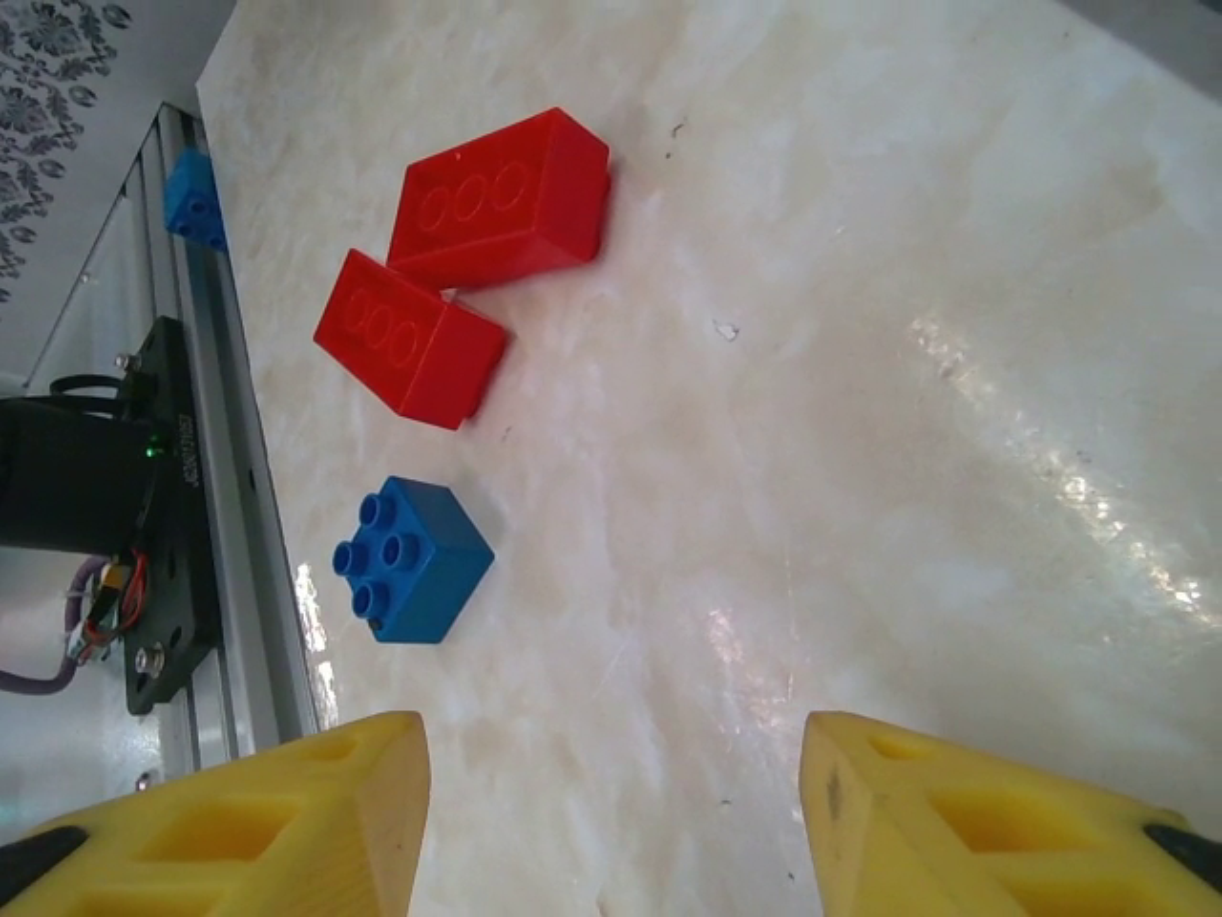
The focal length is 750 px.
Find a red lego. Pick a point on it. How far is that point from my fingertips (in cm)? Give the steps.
Where the fingertips would meet: at (616, 750), depth ≈ 9.3 cm
Red lego: at (506, 205), depth ≈ 18.4 cm
Forward = object depth - fingertip depth = 18.4 - 9.3 = 9.1 cm
Right of the fingertips ≈ -2.6 cm
Down from the fingertips ≈ -9.9 cm
Distance = √(forward² + right² + down²) = √(9.1² + (-2.6)² + (-9.9)²) = 13.7 cm
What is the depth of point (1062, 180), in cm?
12.1
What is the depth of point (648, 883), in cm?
14.7
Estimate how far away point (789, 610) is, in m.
0.139
